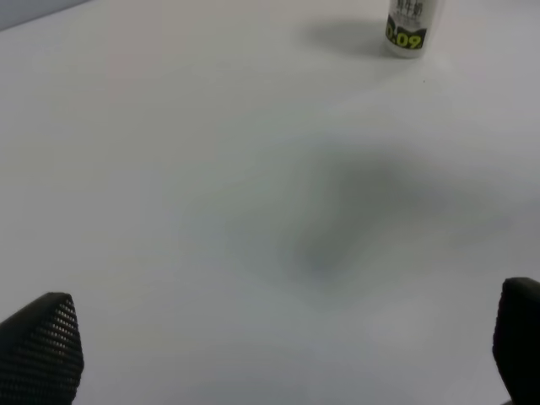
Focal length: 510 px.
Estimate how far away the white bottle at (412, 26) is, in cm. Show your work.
Actual span ≈ 4.7 cm
Endpoints: (387, 22), (431, 30)
Span in the image = √((431 - 387)² + (30 - 22)²) = 45 px
Depth = focal length × actual span / span in the image = 510 × 4.7 / 45 = 53.3 cm
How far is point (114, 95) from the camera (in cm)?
55.7
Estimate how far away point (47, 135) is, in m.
0.53
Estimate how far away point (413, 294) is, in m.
0.43
